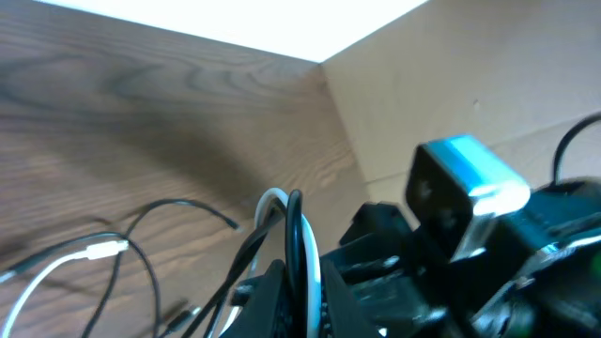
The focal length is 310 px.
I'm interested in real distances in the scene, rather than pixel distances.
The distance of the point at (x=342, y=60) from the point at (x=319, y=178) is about 41.1cm.
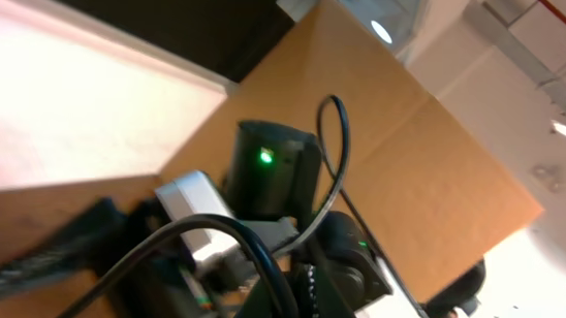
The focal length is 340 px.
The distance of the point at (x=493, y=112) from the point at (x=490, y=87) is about 23.8cm.
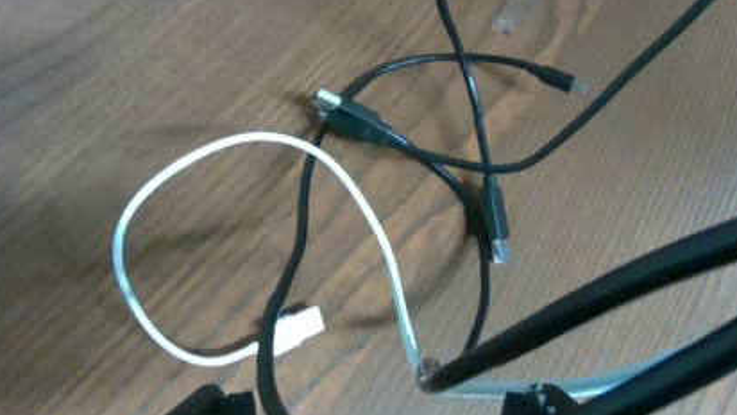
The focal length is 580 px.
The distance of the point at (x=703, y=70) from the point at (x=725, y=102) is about 2.7cm.
